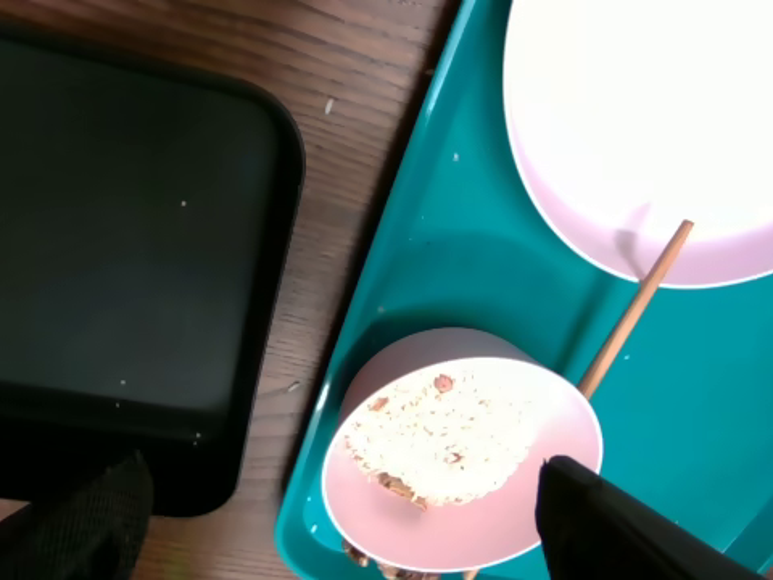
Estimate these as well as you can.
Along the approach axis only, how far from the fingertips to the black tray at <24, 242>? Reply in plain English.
12.8 cm more.
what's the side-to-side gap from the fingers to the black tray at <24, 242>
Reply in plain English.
13.1 cm left, approximately.
